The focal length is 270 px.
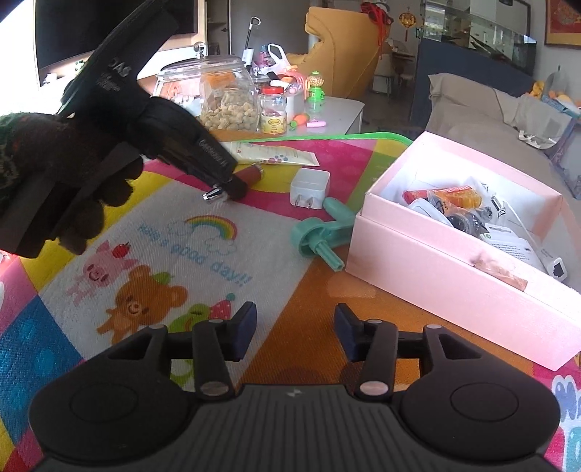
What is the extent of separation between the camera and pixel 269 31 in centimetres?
284.2

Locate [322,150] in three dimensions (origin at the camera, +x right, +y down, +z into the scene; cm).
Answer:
(4.1, -13.6, 37.1)

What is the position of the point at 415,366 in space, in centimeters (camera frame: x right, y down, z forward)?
(7.3, 7.3, 14.0)

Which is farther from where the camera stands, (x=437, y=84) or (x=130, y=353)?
(x=437, y=84)

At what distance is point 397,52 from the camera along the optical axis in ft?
9.67

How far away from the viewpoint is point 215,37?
219.3 cm

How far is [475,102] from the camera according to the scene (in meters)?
1.35

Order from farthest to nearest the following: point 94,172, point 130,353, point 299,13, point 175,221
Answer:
point 299,13 > point 175,221 > point 94,172 > point 130,353

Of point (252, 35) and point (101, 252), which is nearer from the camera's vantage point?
point (101, 252)

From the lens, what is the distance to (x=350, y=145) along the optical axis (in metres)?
0.38

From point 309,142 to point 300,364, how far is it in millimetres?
330

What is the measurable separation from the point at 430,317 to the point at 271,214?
16.6 cm

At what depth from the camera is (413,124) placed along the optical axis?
1911 mm

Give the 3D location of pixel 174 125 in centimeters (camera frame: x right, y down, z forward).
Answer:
(-7.2, -7.2, 14.1)

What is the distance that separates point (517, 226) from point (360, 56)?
1.88m

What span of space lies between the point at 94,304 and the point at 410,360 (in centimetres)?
22.4

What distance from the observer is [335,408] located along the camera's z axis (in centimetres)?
4.9

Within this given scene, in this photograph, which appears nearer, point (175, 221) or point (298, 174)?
point (175, 221)

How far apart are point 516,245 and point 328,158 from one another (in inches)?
10.17

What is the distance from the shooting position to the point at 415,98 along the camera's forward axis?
5.819ft

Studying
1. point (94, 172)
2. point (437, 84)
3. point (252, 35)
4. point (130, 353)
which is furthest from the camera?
point (252, 35)

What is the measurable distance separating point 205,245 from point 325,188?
0.407 feet

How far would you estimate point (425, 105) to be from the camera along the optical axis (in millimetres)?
1725
